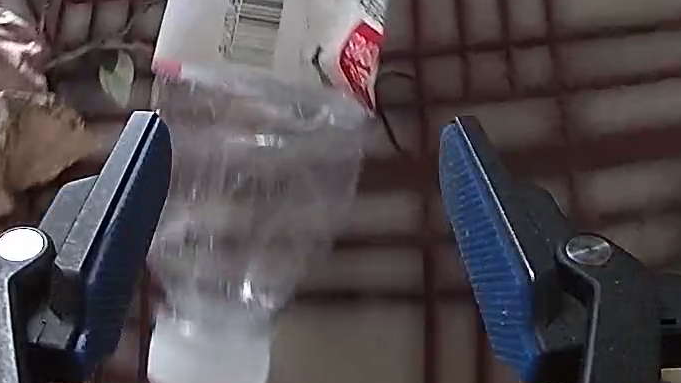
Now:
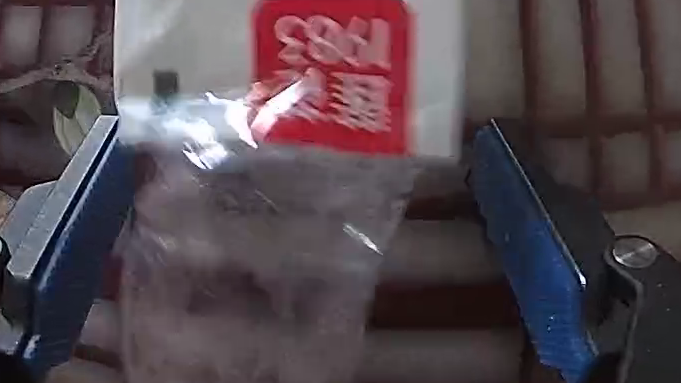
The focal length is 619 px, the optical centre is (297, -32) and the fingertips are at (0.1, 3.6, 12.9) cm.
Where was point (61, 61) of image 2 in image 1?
[105, 36]
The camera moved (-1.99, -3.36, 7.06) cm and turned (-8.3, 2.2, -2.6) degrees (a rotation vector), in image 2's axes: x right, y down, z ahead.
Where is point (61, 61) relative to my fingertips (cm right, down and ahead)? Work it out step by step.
Match in image 1: (105, 36)
Lens distortion: significant, but it mostly cancels in the depth
Corrected for the turn = (105, 36) rotated by (8.3, -2.2, 2.6) degrees = (79, -63)
Parallax in y = -63 - 61 = -124 px
Pixels from centre = -63 - (-32) = -31 px
Depth = (focal length · move down - pixels from centre · move ahead) / parallax = (619 · (-3.36) - (-31) · 7.06) / (-124) = (-2079.84 - (-218.86)) / (-124) = -1860.98 / (-124) = 15.0 cm
Right of the camera ≈ -6.1 cm
Down from the camera ≈ 2.4 cm
From the fingertips = (right, down, depth) - fingertips = (-6.1, 2.4, 15.0) - (0.1, 3.6, 12.9) = (-6.2, -1.2, 2.1) cm
Between the fingers? no
